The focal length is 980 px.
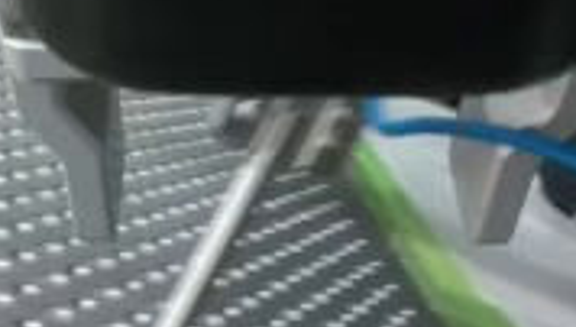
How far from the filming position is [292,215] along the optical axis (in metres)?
0.478

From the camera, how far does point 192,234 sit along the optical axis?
40.4 cm

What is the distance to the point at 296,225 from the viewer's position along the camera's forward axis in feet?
1.541

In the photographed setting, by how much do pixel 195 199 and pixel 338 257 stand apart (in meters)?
0.073

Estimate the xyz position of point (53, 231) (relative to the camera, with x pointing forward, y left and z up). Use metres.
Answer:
(0.351, 0.085, -0.025)

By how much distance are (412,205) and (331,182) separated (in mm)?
63

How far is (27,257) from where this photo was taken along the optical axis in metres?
0.328

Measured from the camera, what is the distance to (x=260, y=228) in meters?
0.445

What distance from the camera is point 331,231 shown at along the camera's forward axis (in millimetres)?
486

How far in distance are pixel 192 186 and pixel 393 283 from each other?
0.341ft

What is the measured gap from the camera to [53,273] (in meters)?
0.326

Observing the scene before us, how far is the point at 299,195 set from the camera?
1.669 feet

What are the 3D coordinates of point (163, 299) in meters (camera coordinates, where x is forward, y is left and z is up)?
(0.345, 0.044, -0.048)

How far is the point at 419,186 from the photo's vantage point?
63.5cm

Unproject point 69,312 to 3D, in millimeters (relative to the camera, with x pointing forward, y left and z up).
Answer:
(309, 70, -47)
